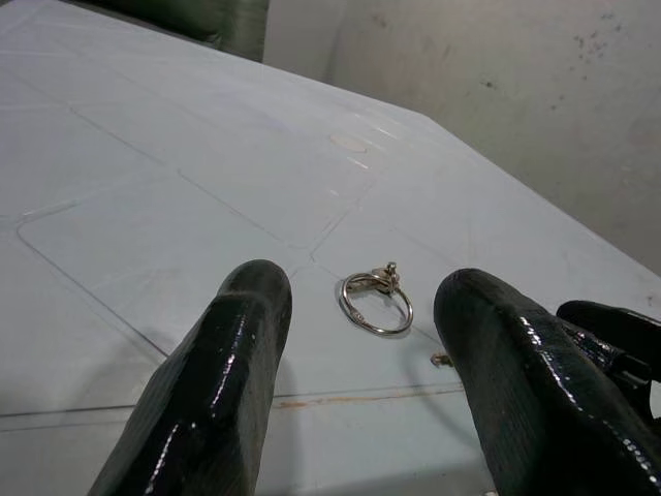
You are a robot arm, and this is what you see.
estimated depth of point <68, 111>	12 inches
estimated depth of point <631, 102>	33 inches
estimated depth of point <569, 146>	35 inches
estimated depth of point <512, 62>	40 inches
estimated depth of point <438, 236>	14 inches
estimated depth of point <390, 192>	16 inches
